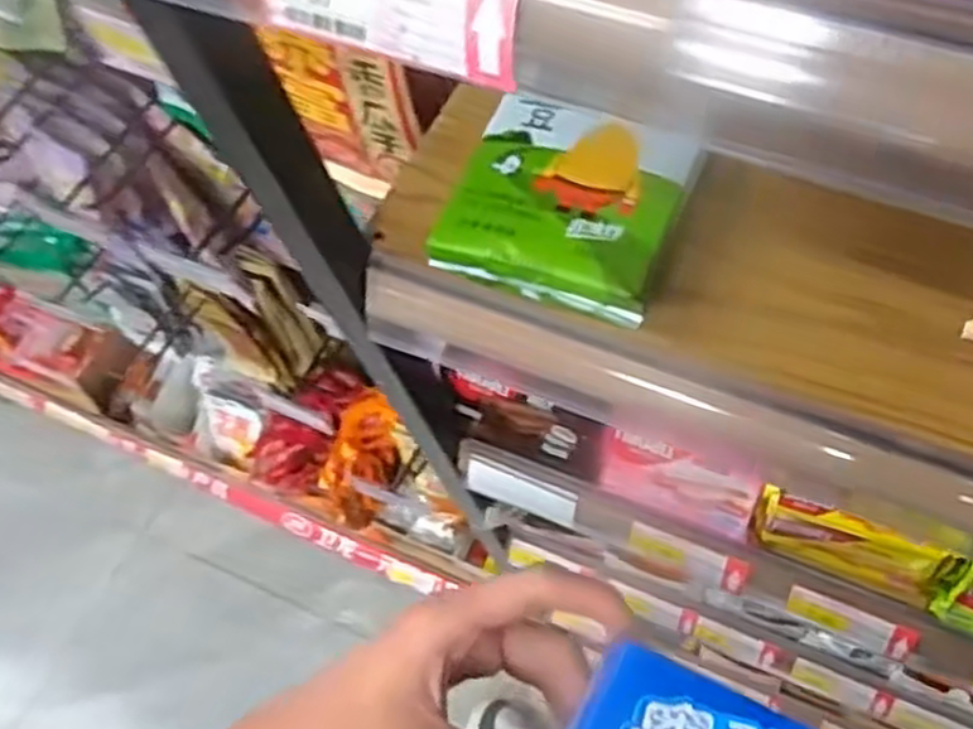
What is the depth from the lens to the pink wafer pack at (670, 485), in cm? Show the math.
Opposite edges: (597, 455), (754, 512)
Real span across the line of sight ≈ 12.2 cm
Apparent span = √((754 − 597)² + (512 − 455)²) = 167 px
Focal length ≈ 940 px
Depth = focal length × real span ÷ apparent span = 940 × 12.2 ÷ 167 = 68.7 cm
